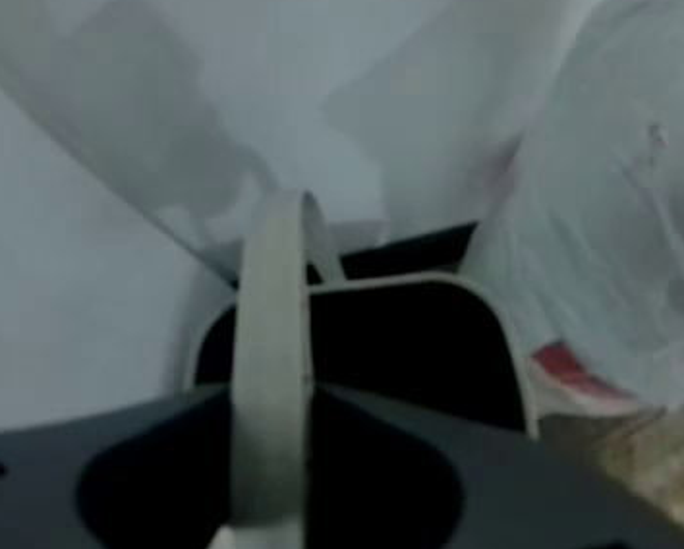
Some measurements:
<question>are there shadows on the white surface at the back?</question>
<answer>Yes, grey shadows fall across it.</answer>
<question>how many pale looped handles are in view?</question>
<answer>There is one pale looped handle.</answer>
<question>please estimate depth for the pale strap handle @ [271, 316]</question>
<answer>Roughly 100 mm.</answer>
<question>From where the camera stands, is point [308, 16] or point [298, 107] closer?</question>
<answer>Point [308, 16].</answer>
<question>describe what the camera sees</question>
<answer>A dim, blurry view of a dark-looking container or bag with a pale rim and looped handle in a white corner, with translucent plastic on the right and dark gripper parts along the bottom.</answer>
